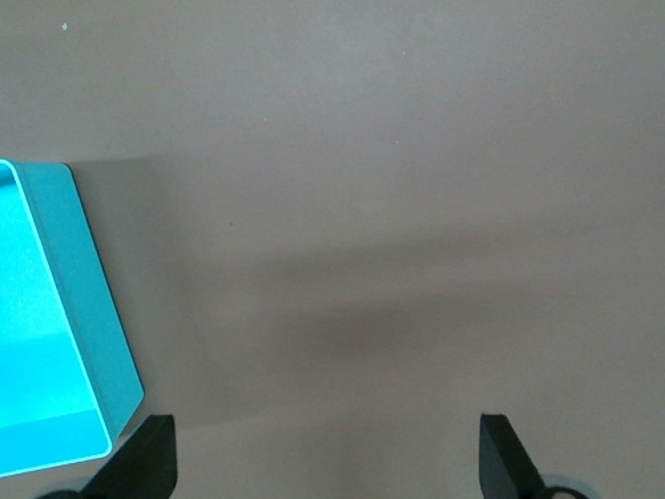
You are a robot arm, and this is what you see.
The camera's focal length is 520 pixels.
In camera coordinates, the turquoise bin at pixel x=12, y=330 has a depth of 64.5 cm.
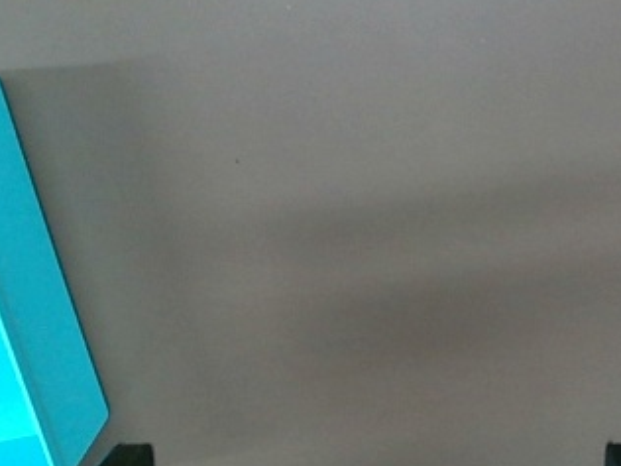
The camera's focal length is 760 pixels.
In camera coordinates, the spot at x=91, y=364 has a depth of 67.2 cm.
